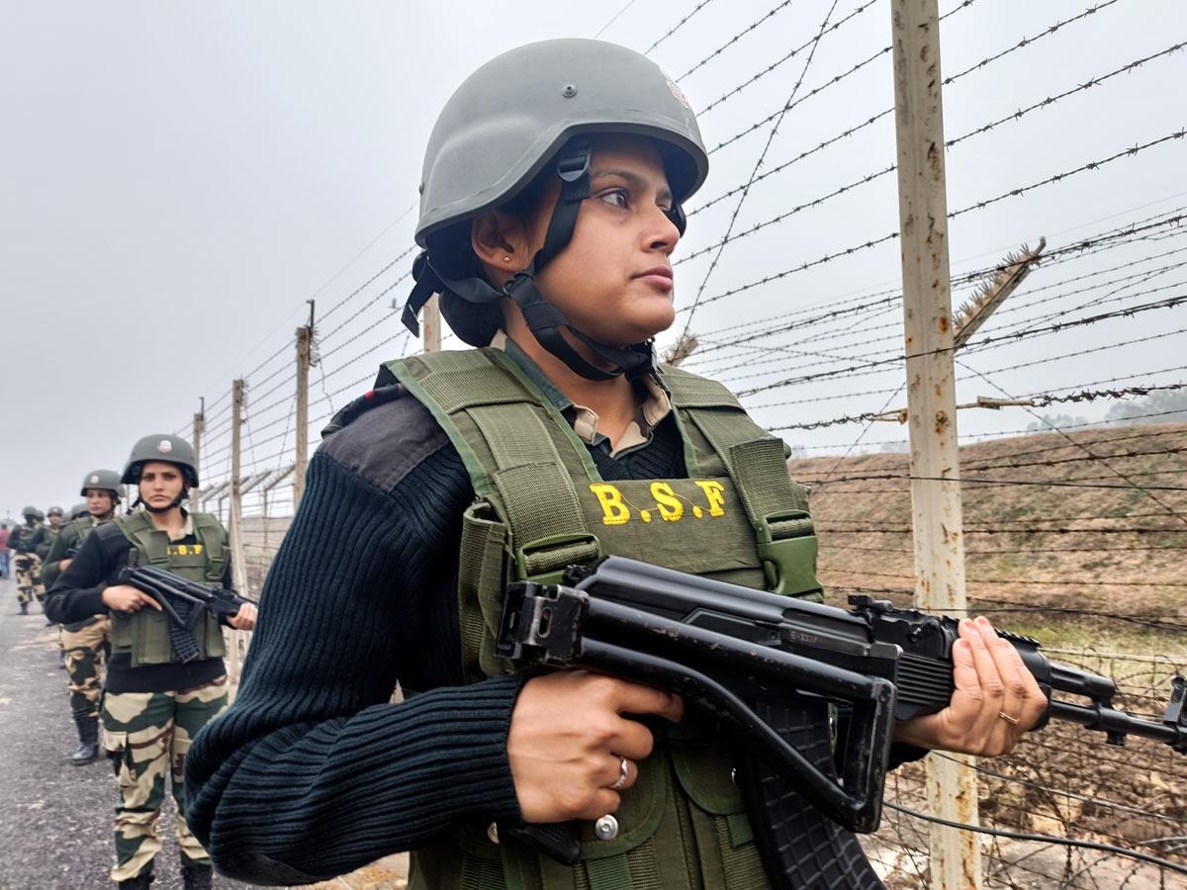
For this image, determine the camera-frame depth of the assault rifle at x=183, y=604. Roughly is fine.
3.8 m.

